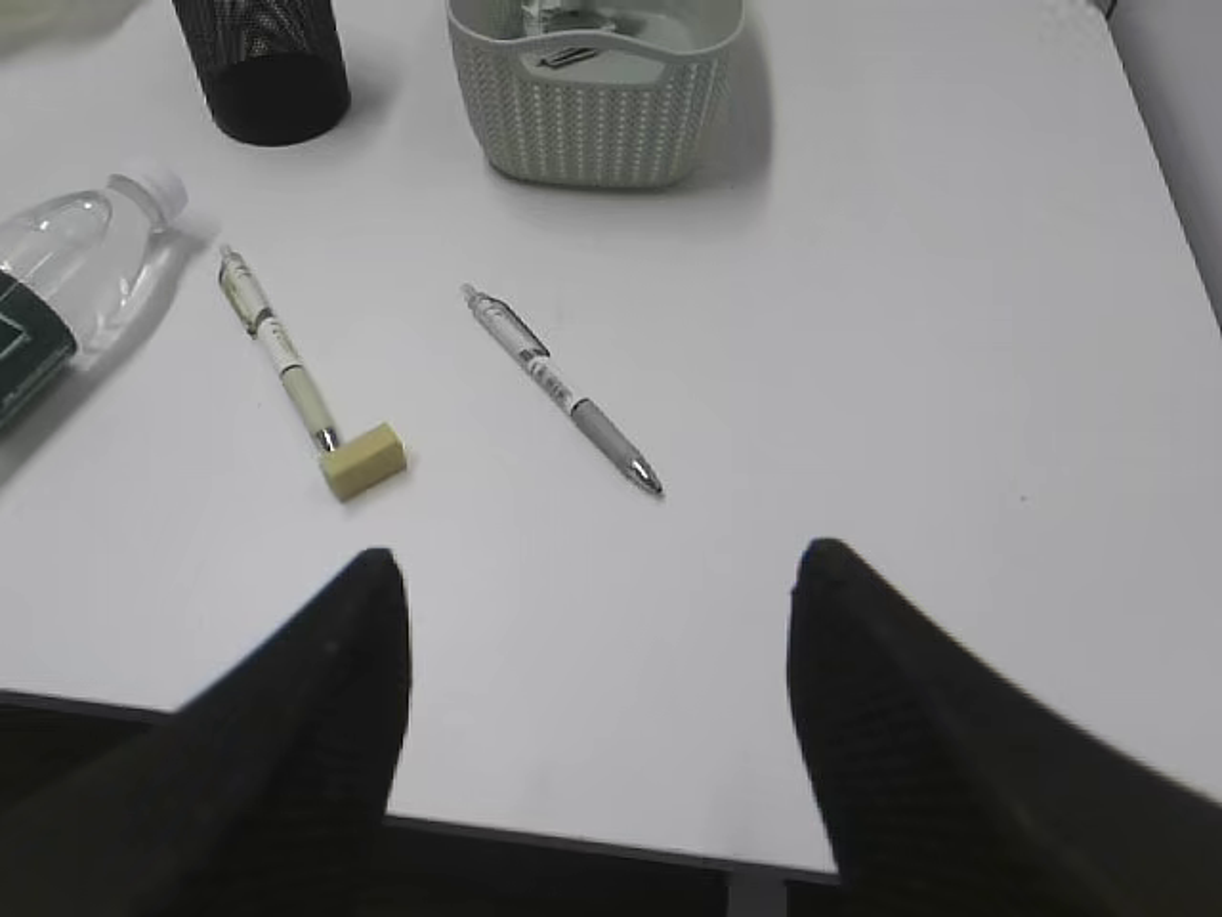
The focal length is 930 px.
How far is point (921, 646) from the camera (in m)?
0.09
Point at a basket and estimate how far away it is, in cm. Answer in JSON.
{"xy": [592, 86], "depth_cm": 43.7}
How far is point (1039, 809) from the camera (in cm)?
6.6
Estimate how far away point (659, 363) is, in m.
0.43
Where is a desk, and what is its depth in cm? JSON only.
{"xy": [571, 849], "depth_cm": 31.7}
